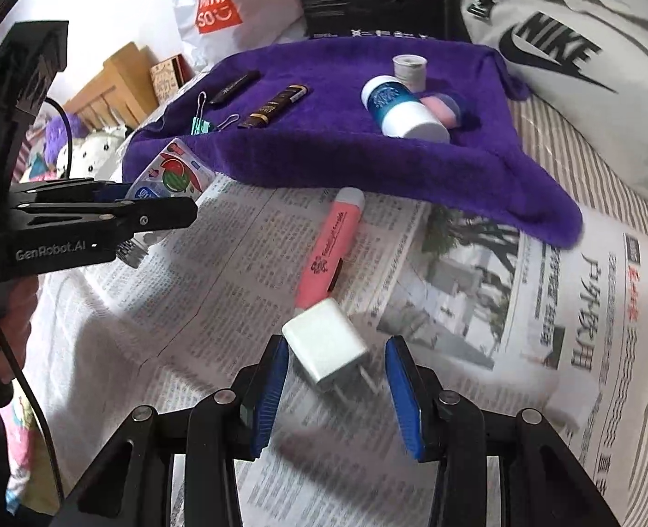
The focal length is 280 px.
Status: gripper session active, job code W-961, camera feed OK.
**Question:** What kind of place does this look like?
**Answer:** It looks like a bed, with striped bedding and pillows around the items.

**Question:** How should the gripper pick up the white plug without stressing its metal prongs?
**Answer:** Grip it by the sides of its white plastic body and keep the jaws off the prongs.

**Question:** How far does the surface at column 487, row 376 lie from the point of view of this shot? Tell me briefly.
**Answer:** Looks like 4.1 in.

**Question:** How far does the camera sit from the pink highlighter @ column 331, row 248? Tell me briefly.
**Answer:** Maybe 5.6 in.

**Question:** What distance is the newspaper @ column 238, row 257 from the camera at? Tell me briefly.
**Answer:** Close to 6.6 in.

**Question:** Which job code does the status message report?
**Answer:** The job code reported is W-961.

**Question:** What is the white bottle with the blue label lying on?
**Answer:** A purple towel

